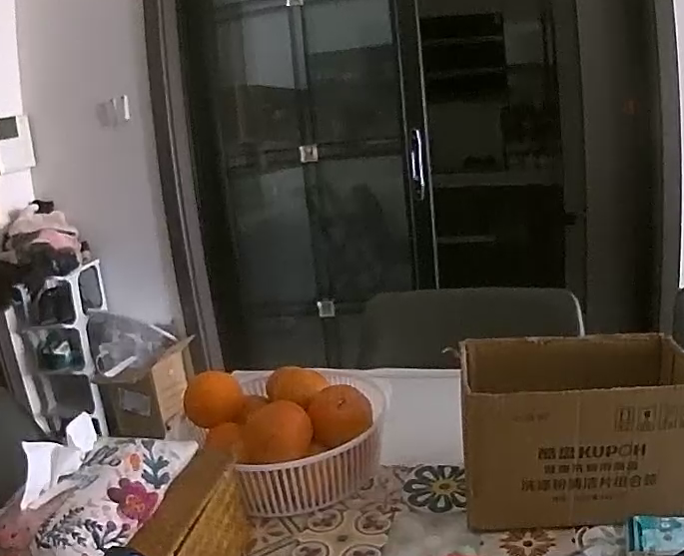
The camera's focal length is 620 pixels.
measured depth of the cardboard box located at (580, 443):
0.504 meters
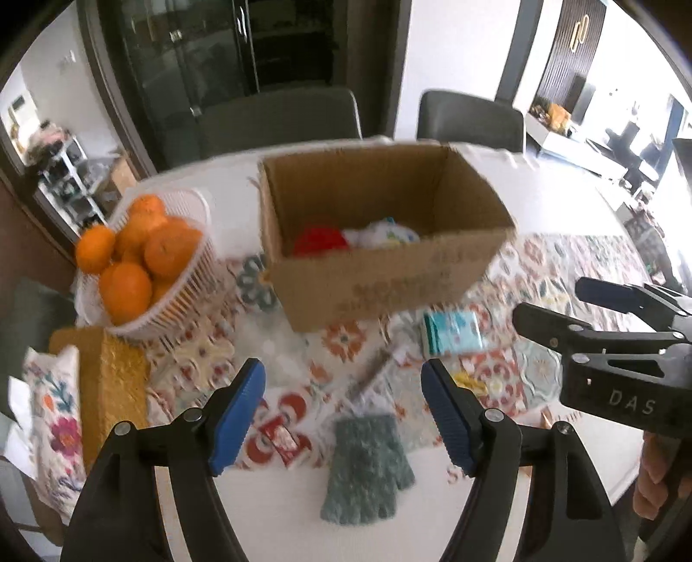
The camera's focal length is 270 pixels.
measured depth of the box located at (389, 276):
0.234 meters
